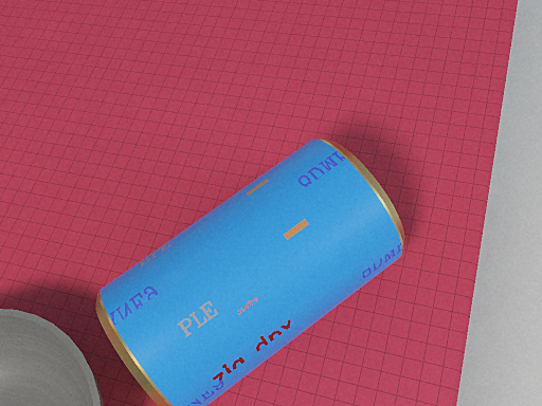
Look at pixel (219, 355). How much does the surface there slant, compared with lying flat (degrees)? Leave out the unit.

57

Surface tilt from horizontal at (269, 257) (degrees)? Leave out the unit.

22

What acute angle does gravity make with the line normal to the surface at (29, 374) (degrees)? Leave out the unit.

29

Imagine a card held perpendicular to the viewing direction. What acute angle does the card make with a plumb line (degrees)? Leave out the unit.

60

